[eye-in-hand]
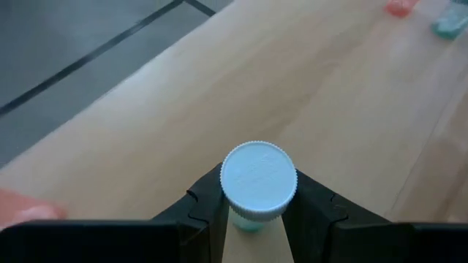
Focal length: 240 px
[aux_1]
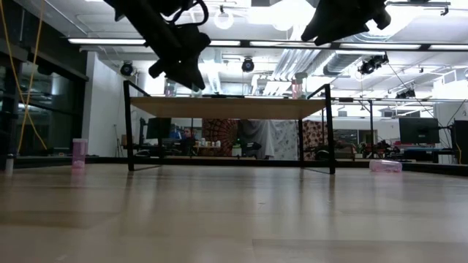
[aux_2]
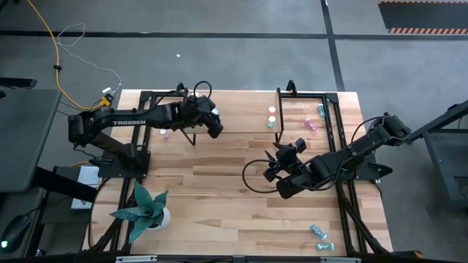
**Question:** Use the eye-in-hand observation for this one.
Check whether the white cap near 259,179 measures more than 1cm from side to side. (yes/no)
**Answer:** Yes

